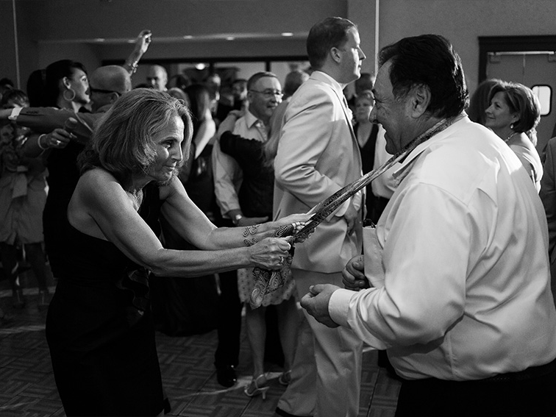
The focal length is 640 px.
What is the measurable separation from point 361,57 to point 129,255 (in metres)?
1.70

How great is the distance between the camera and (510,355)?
1.58 m

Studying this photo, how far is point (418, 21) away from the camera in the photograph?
9.62 metres

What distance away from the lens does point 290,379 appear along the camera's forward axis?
3.55 m

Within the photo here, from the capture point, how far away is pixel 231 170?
4.05m

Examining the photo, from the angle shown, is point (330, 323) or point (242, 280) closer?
point (330, 323)

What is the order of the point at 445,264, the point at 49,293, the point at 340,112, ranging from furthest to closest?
1. the point at 49,293
2. the point at 340,112
3. the point at 445,264

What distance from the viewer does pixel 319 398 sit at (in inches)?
118

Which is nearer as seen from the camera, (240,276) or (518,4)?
(240,276)

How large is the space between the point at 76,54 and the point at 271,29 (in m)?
4.36

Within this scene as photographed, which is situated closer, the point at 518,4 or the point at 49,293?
the point at 49,293

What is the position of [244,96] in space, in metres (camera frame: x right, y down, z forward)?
(-0.33, -1.12, 6.45)

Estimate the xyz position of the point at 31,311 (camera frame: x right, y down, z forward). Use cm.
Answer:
(-204, 85, 534)

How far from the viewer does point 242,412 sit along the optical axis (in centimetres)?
349

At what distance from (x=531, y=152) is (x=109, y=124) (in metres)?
2.41

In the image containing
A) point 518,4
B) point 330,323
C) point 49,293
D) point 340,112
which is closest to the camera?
point 330,323

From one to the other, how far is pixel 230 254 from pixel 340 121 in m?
1.16

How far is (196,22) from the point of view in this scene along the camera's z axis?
37.2 feet

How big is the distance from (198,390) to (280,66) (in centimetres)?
1008

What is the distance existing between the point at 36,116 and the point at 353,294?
2.28 metres

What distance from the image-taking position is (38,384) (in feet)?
12.7

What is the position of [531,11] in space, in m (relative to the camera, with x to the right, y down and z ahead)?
(3.69, -2.87, 9.35)

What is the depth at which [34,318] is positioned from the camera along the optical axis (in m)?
5.14
